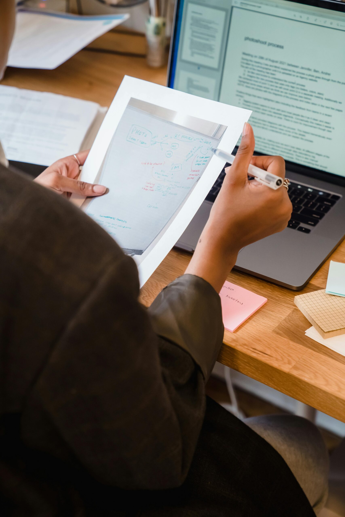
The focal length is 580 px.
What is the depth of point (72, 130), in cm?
107.1
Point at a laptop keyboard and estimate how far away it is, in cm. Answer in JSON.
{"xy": [301, 203], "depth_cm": 88.1}
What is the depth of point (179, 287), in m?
0.672
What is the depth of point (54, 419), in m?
0.506
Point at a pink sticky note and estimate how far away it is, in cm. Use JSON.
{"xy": [238, 305], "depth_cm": 74.0}
